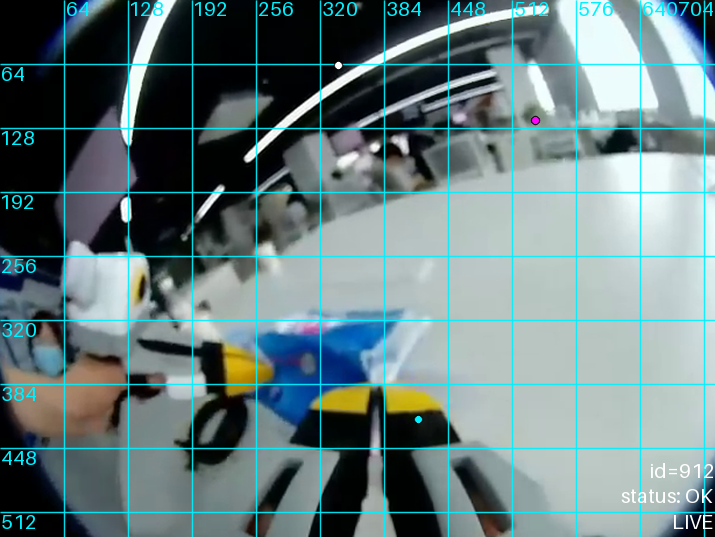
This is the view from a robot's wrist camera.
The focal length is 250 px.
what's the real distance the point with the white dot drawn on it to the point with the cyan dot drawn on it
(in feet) About 13.8 ft.
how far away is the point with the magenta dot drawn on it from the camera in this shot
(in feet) About 6.7 ft.
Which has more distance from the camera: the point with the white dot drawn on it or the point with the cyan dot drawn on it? The point with the white dot drawn on it.
